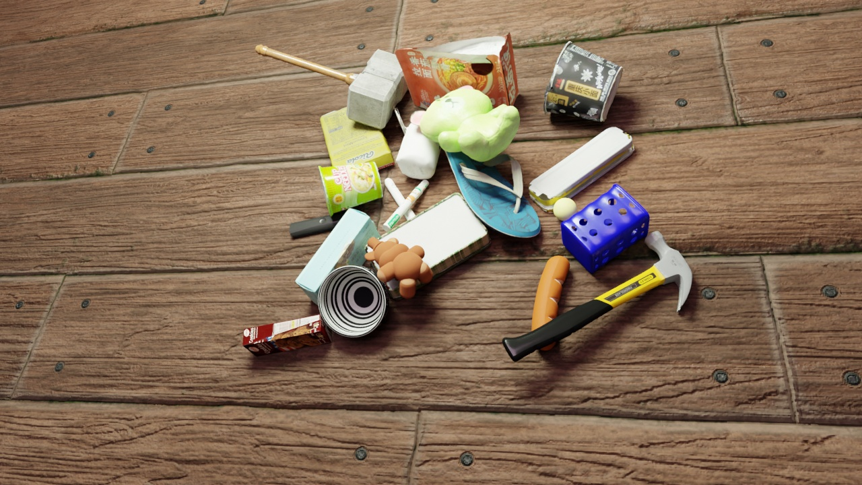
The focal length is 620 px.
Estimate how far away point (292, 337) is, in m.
1.052
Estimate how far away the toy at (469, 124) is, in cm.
111.9
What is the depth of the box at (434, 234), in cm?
109.9
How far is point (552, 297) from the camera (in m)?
0.974
